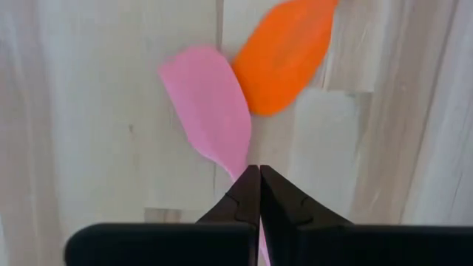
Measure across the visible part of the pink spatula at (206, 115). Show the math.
Real size ≈ 3.7 cm
Edges: (183, 126), (245, 99)
Size in pixels = √((245 - 183)² + (126 - 99)²) = 68 px
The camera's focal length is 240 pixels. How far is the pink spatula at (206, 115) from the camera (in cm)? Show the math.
Distance = focal length · real size / size in pixels = 240 · 3.7 / 68 = 13.1 cm
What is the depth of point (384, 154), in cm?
14.2
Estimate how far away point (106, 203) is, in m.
0.146
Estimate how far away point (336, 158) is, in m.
0.142
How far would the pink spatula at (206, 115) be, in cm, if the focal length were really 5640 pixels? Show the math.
Distance = focal length · real size / size in pixels = 5640 · 3.7 / 68 = 306.9 cm
